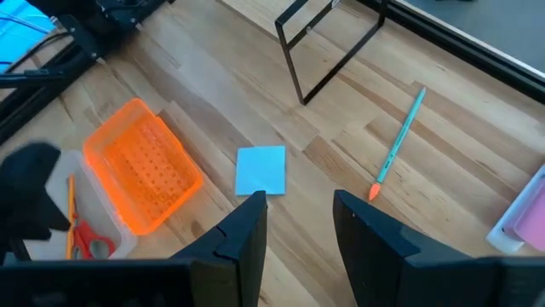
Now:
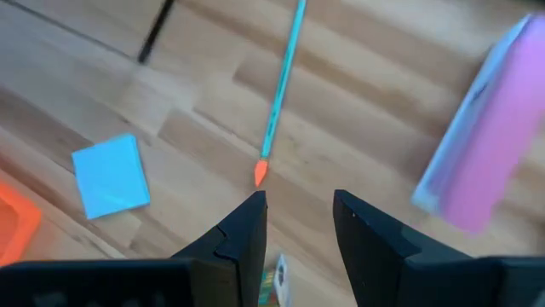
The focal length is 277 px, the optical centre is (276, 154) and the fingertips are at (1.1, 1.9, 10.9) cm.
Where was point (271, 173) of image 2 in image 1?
[380, 194]
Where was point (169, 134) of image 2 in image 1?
[310, 152]
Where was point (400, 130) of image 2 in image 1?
[481, 189]
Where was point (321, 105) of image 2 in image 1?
[425, 158]
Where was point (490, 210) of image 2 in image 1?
out of view
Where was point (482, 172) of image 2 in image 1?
out of view
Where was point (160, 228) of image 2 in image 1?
[286, 215]
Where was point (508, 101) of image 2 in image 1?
out of view
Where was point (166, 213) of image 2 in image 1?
[293, 205]
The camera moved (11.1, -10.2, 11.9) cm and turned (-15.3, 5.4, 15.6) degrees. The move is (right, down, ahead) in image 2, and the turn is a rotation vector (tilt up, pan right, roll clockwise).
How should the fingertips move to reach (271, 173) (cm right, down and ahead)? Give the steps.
In image 1: (380, 194)
Lens distortion: small
Without the rotation = (380, 194) rotated by (15.3, -5.4, -15.6) degrees = (349, 95)
Shift in x = 349 - 271 = 78 px
Pixels from centre = 349 - 276 = 73 px
Depth = (focal length * move right - pixels from centre * move ahead) / shift = (277 * 11.1 - 73 * 11.9) / 78 = (3074.7 - 868.7) / 78 = 2206 / 78 = 28.3 cm
Right of the camera = (x - centre x) * depth / focal length = (271 - 276) * 28.3 / 277 = -0.5 cm
Down from the camera = (y - centre y) * depth / focal length = (173 - 154) * 28.3 / 277 = 1.9 cm
From the fingertips = (right, down, depth) - fingertips = (-0.5, 1.9, 28.3) - (1.1, 1.9, 10.9) = (-1.6, 0.0, 17.4) cm
Would the fingertips close on that exact spot? no
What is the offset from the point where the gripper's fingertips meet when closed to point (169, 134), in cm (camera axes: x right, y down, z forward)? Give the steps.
In image 1: (310, 152)
Lens distortion: small
Without the rotation = (310, 152) rotated by (15.3, -5.4, -15.6) degrees = (273, 71)
Shift in x = 273 - 169 = 104 px
Pixels from centre = 273 - 276 = -3 px
Depth = (focal length * move right - pixels from centre * move ahead) / shift = (277 * 11.1 - (-3) * 11.9) / 104 = (3074.7 - (-35.7)) / 104 = 3110.4 / 104 = 29.9 cm
Right of the camera ~ -11.7 cm
Down from the camera ~ -2.2 cm
From the fingertips = (right, down, depth) - fingertips = (-11.7, -2.2, 29.9) - (1.1, 1.9, 10.9) = (-12.8, -4.1, 19.0) cm
Would the fingertips close on that exact spot? no
